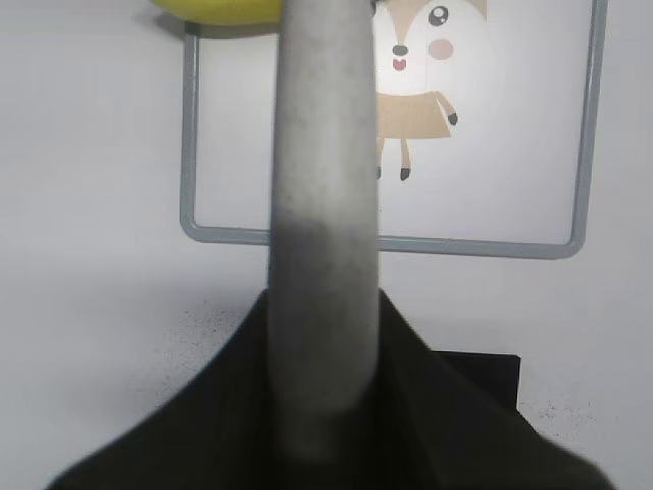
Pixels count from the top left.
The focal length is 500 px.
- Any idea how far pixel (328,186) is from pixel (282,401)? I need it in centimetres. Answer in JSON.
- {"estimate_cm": 3.6}
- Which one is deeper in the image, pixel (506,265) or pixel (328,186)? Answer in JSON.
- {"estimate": "pixel (506,265)"}
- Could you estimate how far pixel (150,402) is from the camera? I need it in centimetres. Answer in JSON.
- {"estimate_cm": 29.1}
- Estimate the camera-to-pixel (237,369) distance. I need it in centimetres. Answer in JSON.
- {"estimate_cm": 8.3}
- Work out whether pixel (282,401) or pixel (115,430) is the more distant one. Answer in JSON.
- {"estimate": "pixel (115,430)"}
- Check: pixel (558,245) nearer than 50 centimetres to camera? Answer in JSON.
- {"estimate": true}
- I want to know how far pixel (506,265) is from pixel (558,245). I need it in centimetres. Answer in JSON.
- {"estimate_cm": 3.0}
